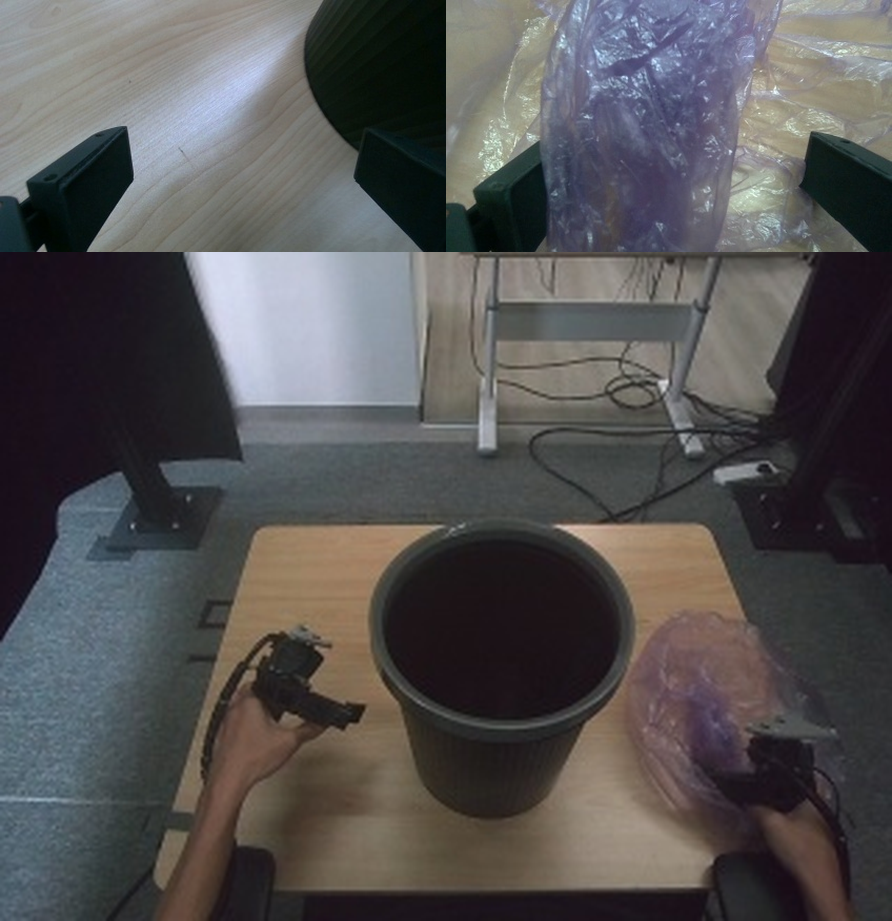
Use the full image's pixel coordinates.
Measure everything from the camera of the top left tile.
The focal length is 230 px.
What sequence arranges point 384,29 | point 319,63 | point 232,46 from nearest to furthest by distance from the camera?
point 384,29, point 319,63, point 232,46

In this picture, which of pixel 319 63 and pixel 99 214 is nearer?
pixel 99 214

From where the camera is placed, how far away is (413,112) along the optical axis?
0.121 m

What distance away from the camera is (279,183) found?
0.170 m

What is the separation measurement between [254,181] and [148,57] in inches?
5.16

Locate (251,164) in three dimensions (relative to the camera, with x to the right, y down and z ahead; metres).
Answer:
(0.021, 0.029, 0.172)

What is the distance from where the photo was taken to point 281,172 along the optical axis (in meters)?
0.173

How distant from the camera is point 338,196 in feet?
0.564

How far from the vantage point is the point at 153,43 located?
19.2 centimetres

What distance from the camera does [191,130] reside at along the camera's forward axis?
0.175 m

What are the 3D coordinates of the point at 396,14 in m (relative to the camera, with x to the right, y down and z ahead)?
(0.083, -0.053, 0.108)

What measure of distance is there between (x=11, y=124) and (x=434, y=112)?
0.261 m

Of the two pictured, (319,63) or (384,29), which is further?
(319,63)

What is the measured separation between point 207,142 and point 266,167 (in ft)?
0.159

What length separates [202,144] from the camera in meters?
0.173

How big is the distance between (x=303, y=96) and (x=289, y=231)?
0.106 metres

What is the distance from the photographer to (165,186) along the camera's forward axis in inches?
6.38

